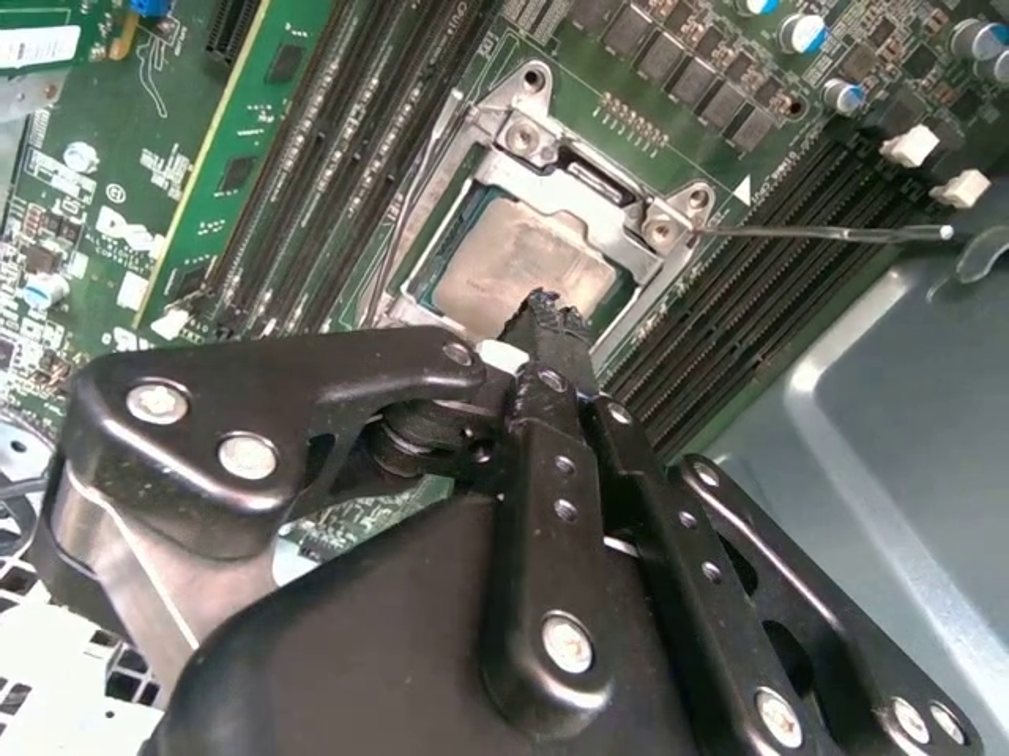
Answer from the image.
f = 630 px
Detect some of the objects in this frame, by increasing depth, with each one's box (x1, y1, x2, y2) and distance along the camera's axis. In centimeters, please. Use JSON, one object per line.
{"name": "green RAM module", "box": [140, 0, 333, 321], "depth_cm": 13.3}
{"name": "green computer motherboard", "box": [0, 0, 1009, 458], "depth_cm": 13.7}
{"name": "cylindrical capacitor", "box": [779, 14, 828, 54], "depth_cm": 14.6}
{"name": "cylindrical capacitor", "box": [951, 19, 1009, 61], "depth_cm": 14.8}
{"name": "white plastic connector", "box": [880, 124, 940, 169], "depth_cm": 15.0}
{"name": "cylindrical capacitor", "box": [823, 79, 866, 117], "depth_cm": 15.4}
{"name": "black RAM slot", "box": [289, 0, 503, 332], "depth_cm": 15.4}
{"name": "white plastic connector", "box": [930, 169, 990, 209], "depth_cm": 15.6}
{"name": "cylindrical capacitor", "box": [63, 142, 99, 175], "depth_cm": 16.7}
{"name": "white plastic connector", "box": [150, 309, 191, 340], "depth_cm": 17.3}
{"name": "cylindrical capacitor", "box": [22, 274, 69, 310], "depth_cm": 18.1}
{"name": "black RAM slot", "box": [607, 132, 932, 458], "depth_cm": 19.3}

